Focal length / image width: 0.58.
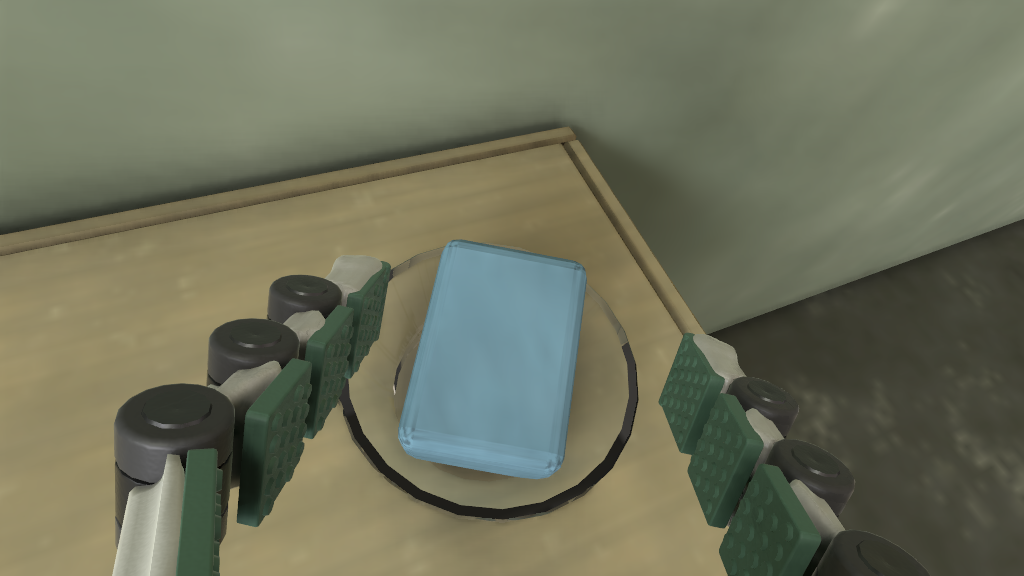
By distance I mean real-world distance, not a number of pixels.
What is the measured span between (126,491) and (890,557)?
11.0cm

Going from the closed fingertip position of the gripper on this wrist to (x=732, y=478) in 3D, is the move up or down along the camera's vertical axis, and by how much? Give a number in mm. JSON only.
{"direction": "down", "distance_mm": 20}

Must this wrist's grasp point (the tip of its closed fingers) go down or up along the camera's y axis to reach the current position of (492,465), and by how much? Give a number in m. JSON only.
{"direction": "down", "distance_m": 0.055}

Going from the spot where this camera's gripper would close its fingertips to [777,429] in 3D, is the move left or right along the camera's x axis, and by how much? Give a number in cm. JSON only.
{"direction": "right", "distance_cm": 5.1}

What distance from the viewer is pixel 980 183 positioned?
41.29 inches

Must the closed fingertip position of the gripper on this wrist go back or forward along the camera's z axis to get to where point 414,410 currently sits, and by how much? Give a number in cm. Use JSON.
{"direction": "forward", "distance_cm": 9.8}

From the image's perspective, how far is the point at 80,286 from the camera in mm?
307

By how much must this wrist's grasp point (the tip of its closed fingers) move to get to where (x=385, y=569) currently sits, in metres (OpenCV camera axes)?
(-0.059, 0.104, 0.112)

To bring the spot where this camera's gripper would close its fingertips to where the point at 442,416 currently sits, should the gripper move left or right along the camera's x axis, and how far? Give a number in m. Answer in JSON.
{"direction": "left", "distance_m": 0.032}

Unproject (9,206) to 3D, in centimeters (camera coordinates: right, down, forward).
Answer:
(-26.3, -4.3, 31.6)

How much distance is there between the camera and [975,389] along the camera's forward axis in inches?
45.38

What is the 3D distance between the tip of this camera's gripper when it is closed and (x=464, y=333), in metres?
0.12

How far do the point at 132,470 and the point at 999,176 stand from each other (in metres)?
1.35

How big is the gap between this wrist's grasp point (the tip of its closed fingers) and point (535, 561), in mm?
163

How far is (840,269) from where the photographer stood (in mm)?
1133

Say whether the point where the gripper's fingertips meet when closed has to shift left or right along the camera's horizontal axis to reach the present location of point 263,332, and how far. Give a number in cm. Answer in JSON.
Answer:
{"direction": "left", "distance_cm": 4.9}

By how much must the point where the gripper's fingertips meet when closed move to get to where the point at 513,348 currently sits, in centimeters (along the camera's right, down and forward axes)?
(-0.3, 0.8, 11.2)

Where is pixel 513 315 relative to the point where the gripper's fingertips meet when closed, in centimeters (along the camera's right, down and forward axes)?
(-0.3, -0.5, 11.9)

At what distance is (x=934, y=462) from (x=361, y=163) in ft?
3.69

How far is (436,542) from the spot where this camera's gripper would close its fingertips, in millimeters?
159
